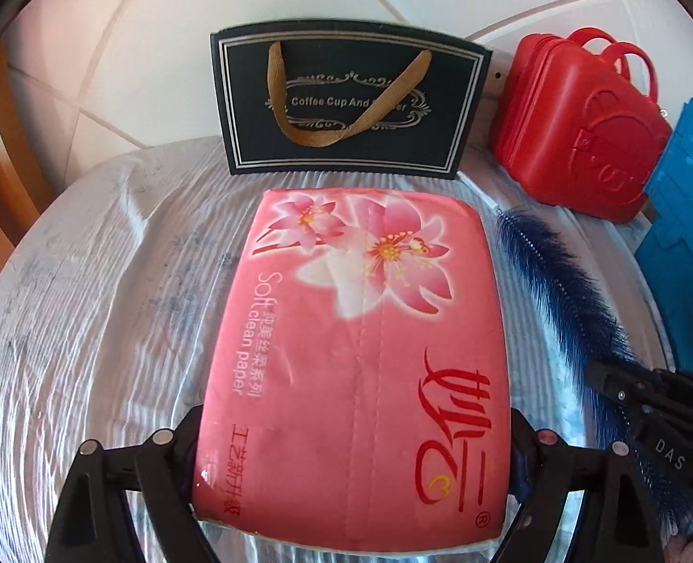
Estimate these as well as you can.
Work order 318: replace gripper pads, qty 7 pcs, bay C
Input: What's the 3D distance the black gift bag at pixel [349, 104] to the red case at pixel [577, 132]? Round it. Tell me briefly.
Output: Around 26 cm, point to point.
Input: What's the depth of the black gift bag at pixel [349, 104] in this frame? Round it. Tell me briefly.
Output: 25 cm, roughly.
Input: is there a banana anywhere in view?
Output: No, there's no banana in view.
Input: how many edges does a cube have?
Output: 12 edges
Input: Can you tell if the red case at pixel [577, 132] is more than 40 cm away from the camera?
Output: Nope
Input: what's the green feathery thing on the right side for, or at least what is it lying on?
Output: It's dark blue, lying on the wrinkled cloth
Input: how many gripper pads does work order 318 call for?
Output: 7 pcs
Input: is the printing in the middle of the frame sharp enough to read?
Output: Yes, the image is reasonably sharp and the larger printing is readable.
